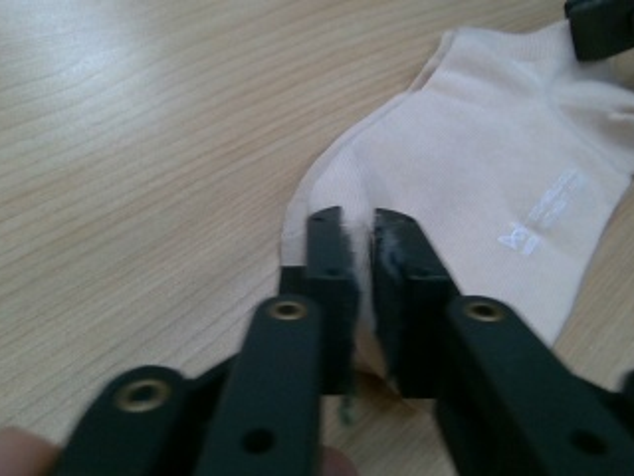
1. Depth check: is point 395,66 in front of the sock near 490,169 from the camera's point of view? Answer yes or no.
No.
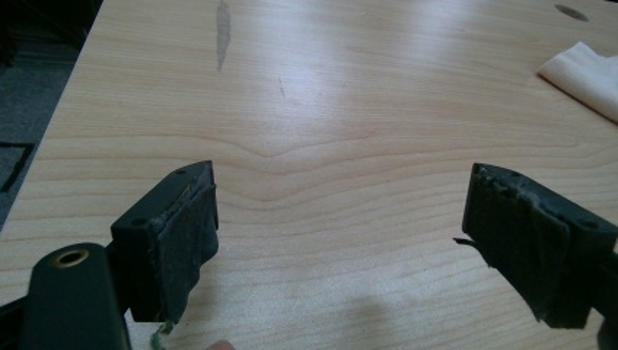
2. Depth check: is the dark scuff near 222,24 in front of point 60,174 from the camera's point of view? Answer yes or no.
No.
